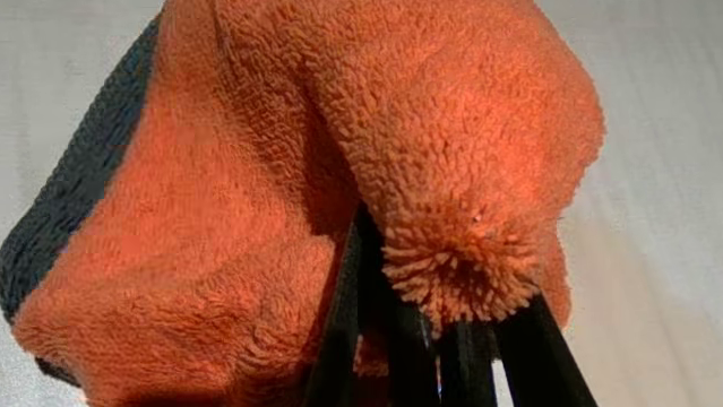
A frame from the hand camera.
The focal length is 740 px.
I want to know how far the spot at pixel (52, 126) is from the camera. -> 188 millimeters
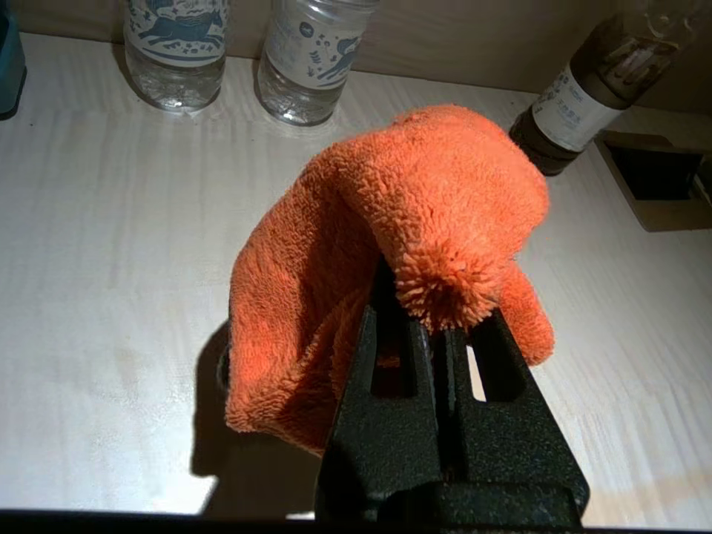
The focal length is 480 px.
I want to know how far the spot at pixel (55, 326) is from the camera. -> 255 millimeters
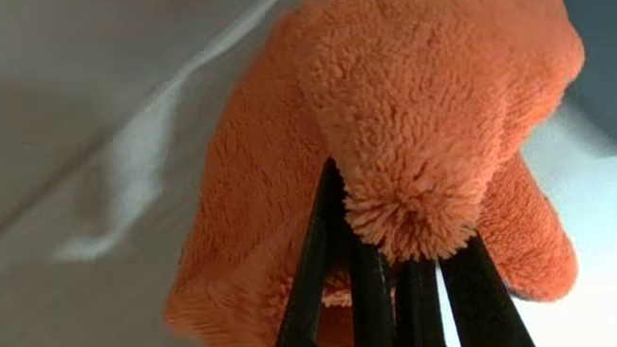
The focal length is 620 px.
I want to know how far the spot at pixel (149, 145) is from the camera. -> 251 millimeters
